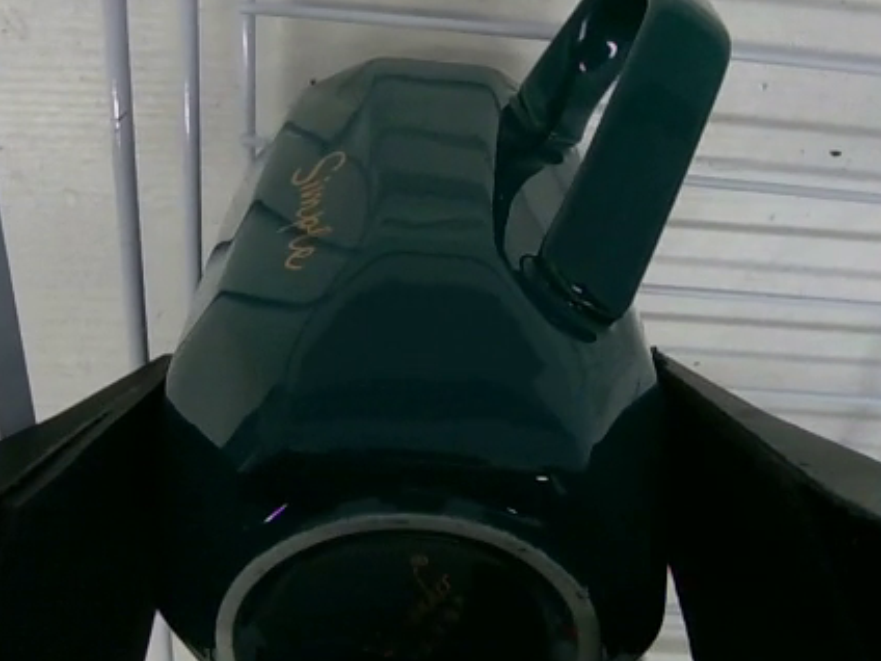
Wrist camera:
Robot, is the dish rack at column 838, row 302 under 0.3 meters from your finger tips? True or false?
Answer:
true
